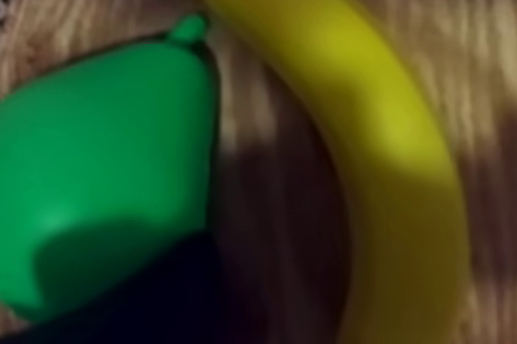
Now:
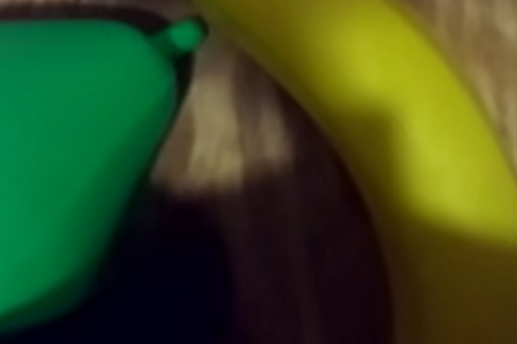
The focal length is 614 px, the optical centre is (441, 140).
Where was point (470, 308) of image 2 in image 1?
[408, 231]
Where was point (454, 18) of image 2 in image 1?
[402, 16]
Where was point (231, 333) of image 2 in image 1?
[223, 266]
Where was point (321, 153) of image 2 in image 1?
[298, 120]
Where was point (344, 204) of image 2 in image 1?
[315, 162]
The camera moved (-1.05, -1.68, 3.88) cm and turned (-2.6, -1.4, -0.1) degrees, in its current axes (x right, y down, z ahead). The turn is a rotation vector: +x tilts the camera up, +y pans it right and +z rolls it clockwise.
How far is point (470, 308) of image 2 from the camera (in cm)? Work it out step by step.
Match in image 1: (408, 231)
Lens distortion: too large to triangulate
Depth by eye: about 11.6 cm
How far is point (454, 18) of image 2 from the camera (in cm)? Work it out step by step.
Match in image 1: (402, 16)
Lens distortion: small
Corrected for the turn = (402, 16) rotated by (2.6, 1.4, 0.1) degrees = (417, -13)
Parallax in x = 417 - 454 = -37 px
Pixels from centre = 417 - 441 = -24 px
Depth = (focal length * move right - pixels from centre * move ahead) / parallax = (614 * (-1.05) - (-24) * 3.88) / (-37) = (-644.7 - (-93.12)) / (-37) = -551.58 / (-37) = 14.9 cm
